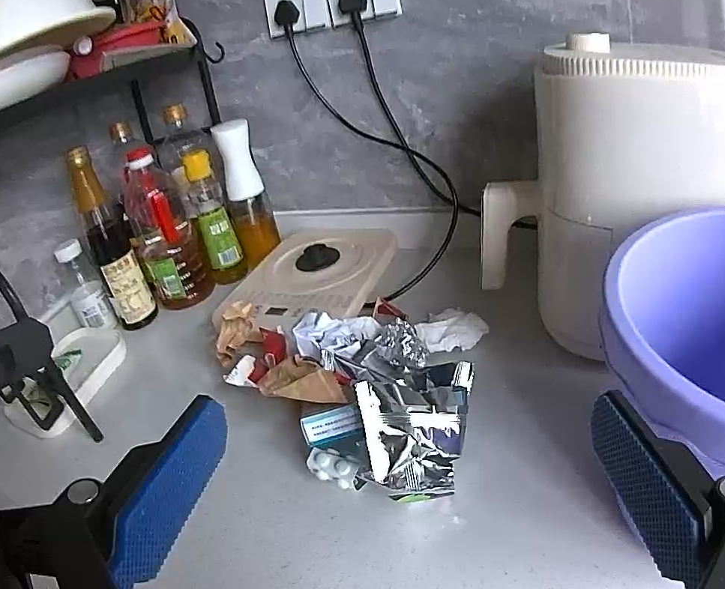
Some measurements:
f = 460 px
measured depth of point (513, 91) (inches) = 18
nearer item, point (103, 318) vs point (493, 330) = point (493, 330)
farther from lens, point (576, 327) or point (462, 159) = point (462, 159)
